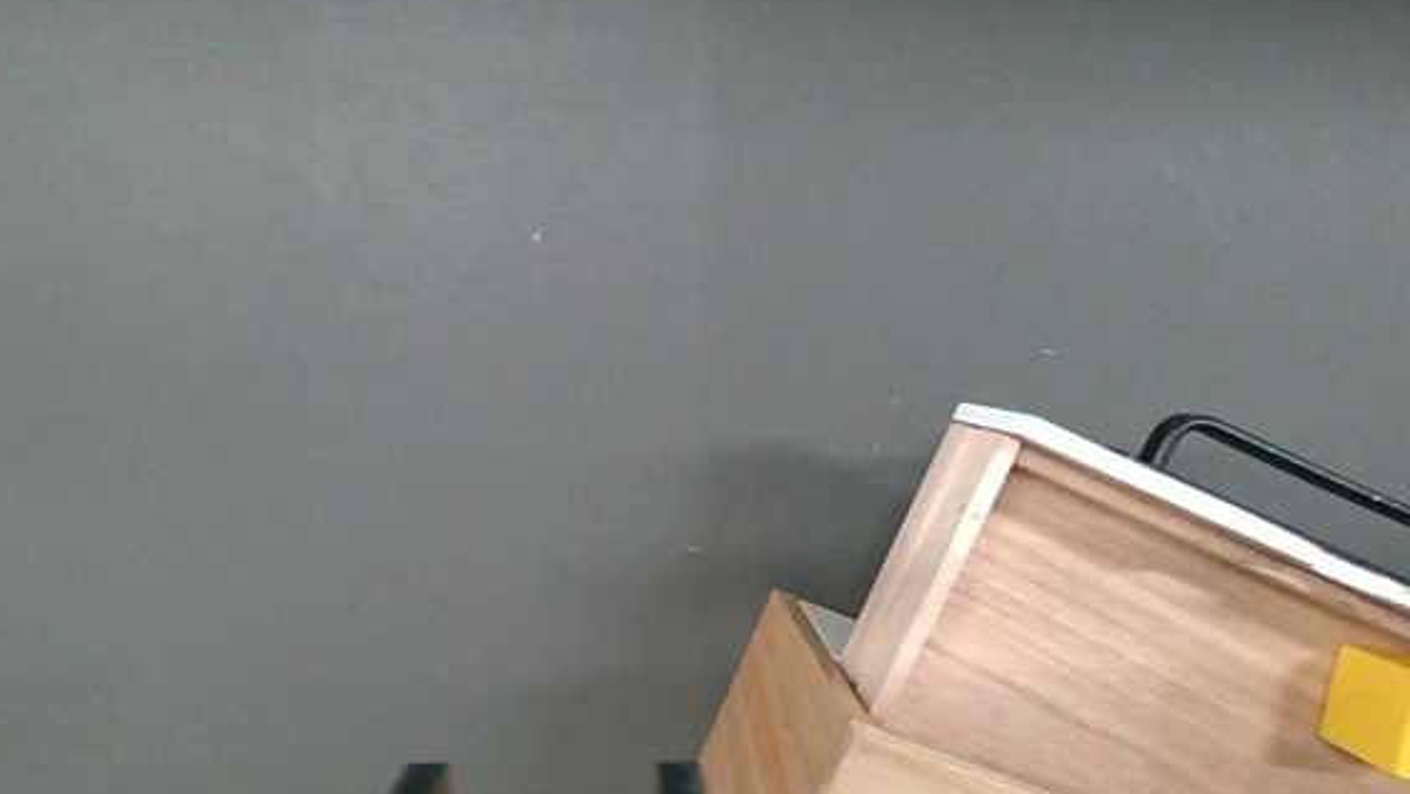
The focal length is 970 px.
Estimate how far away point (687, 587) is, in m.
0.583
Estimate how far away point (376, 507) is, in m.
0.573
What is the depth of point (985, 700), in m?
0.464
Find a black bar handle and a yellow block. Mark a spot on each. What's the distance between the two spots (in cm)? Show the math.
Black bar handle: at (1168, 434), depth ≈ 42.1 cm
Yellow block: at (1368, 697), depth ≈ 44.5 cm
Gap across the image ≈ 16.1 cm
Depth gap = 44.5 - 42.1 = 2.4 cm
Straight-line distance = √(gap across the image² + depth gap²) = √(16.1² + 2.4²) = 16.3 cm
